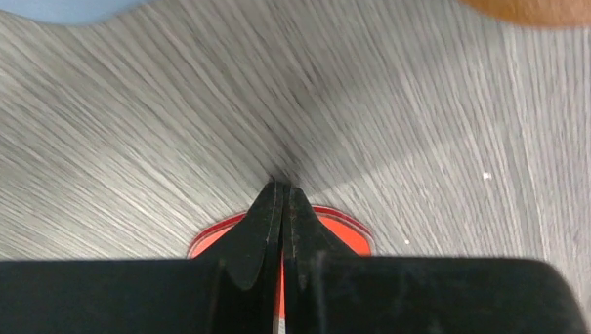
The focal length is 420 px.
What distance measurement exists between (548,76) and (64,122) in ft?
0.47

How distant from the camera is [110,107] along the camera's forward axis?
11.6 centimetres

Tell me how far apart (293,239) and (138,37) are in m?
0.06

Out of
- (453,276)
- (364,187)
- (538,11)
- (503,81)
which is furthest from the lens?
(364,187)

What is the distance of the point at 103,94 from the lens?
11.3cm

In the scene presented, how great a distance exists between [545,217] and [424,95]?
9.7 centimetres

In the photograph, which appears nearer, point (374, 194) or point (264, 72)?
point (264, 72)

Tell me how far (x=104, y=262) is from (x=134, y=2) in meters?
0.08

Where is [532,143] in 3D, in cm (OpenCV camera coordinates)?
(8.2, -0.8, 14.6)

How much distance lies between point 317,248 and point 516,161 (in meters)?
0.10

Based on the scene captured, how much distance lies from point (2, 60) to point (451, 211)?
0.16 metres

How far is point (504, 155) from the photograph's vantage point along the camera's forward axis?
0.15m

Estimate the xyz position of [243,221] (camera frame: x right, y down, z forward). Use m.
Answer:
(-0.013, 0.013, 0.107)

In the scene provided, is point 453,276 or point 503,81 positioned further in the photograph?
point 503,81

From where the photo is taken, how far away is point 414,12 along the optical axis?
0.346 feet

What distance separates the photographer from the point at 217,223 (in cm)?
15.9

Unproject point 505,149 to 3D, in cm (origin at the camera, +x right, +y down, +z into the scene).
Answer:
(7.3, -0.6, 14.7)

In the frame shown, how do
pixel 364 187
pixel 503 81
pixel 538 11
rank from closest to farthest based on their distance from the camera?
pixel 538 11
pixel 503 81
pixel 364 187

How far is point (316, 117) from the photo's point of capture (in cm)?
12.7

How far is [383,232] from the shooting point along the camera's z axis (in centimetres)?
17.6

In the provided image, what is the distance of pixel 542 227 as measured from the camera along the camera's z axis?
187 millimetres

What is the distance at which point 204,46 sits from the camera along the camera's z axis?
0.11 metres

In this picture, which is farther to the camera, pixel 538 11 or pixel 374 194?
pixel 374 194
